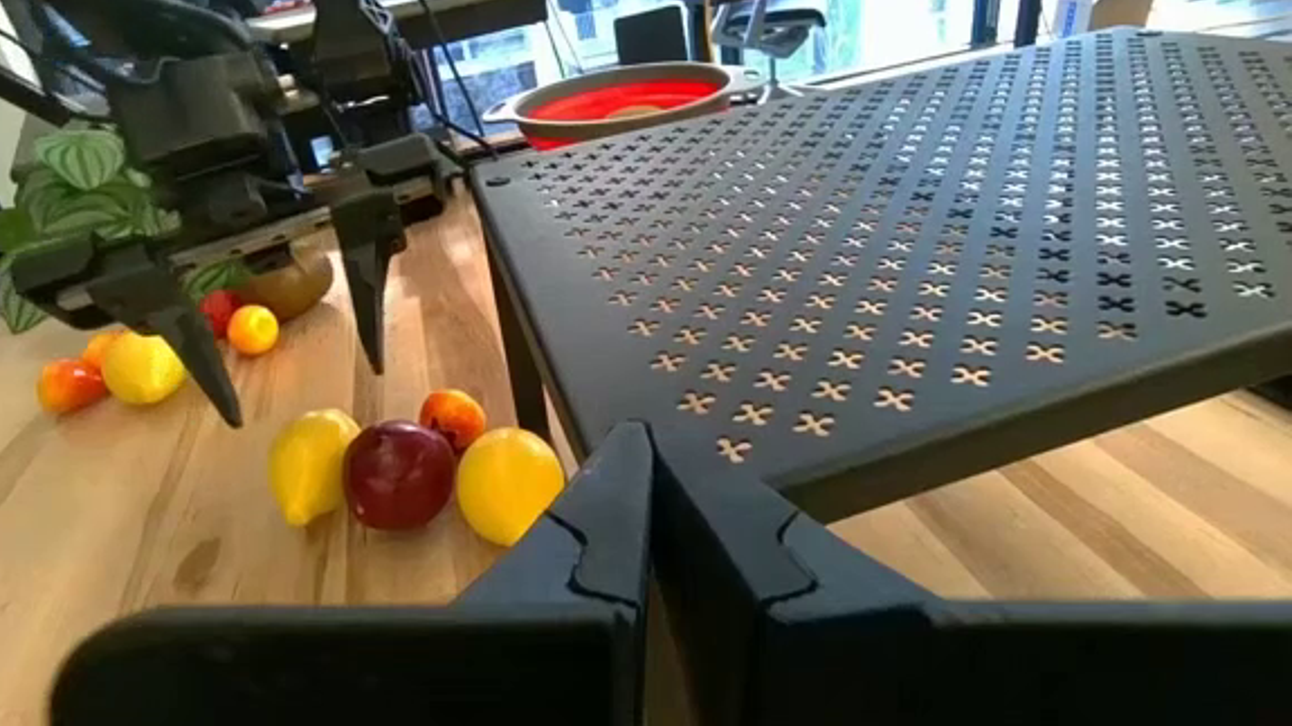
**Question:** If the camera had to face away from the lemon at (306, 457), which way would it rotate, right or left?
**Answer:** right

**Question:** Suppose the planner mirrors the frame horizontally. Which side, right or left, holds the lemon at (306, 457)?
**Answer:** right

